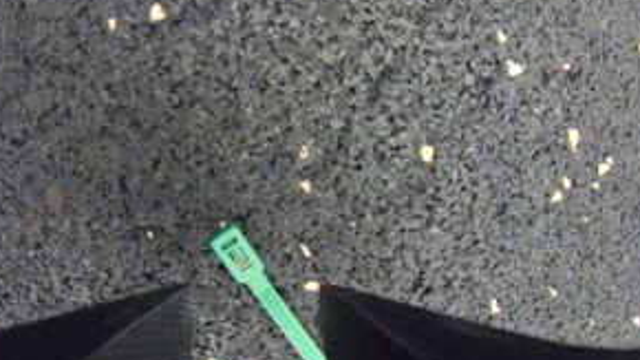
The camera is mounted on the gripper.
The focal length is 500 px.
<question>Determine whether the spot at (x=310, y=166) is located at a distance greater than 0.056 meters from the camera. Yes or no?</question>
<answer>yes</answer>
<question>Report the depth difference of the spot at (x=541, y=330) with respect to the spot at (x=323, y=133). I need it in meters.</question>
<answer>0.022 meters</answer>
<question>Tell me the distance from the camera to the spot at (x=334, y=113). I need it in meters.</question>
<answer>0.134 meters</answer>
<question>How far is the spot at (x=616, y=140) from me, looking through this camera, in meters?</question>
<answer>0.155 meters</answer>
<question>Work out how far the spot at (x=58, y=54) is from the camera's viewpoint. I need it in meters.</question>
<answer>0.118 meters</answer>
